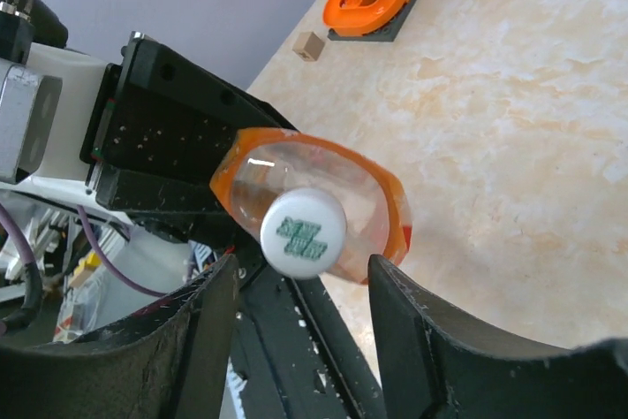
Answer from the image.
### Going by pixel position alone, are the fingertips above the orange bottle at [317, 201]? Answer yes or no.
no

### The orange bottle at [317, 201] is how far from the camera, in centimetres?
about 14cm

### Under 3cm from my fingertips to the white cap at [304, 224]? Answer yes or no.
yes

